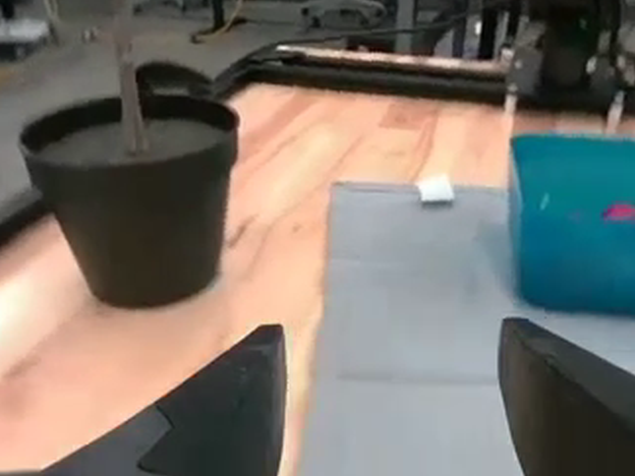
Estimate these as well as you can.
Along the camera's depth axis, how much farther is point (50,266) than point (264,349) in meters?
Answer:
Estimated 0.327 metres.
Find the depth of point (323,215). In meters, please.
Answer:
It's roughly 0.484 metres from the lens.
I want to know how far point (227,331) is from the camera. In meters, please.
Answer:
0.362 metres or so.
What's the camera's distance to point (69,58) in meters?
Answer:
Looks like 3.947 metres.
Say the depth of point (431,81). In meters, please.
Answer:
0.738 metres from the camera.
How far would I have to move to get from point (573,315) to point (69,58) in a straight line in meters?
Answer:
Around 4.119 metres, point to point.
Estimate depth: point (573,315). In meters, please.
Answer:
I'd say 0.367 metres.
